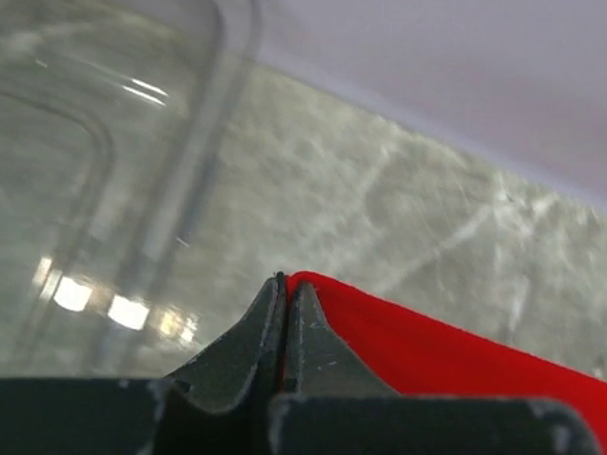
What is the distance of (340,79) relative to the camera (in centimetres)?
30.2

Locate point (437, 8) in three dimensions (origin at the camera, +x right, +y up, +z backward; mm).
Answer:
(57, 94, -223)

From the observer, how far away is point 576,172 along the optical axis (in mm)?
303

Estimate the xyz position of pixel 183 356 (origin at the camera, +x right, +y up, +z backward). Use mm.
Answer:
(-61, -65, -266)

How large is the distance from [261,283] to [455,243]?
0.373ft

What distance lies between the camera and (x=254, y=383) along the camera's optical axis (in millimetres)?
78

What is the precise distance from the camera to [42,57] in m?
0.284

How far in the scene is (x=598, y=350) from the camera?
0.986ft

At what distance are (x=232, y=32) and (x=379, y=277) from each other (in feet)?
0.526

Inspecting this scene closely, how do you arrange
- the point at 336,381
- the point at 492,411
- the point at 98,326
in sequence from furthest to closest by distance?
the point at 98,326 → the point at 336,381 → the point at 492,411

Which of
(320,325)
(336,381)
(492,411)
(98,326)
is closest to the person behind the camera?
(492,411)

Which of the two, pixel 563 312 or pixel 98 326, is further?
pixel 563 312

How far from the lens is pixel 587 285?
0.308 meters

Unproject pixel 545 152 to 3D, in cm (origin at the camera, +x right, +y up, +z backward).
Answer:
(13.8, 4.3, -29.5)

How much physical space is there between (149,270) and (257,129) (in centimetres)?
9.6

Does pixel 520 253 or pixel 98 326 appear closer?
pixel 98 326

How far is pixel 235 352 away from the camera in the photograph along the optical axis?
9.2 cm

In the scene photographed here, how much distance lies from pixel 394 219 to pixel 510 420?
268 millimetres

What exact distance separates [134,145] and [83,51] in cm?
6.0

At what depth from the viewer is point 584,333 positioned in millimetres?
302

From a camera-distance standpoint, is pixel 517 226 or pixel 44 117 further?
pixel 517 226

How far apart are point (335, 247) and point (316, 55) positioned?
107 mm

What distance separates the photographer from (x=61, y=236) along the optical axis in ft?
0.878
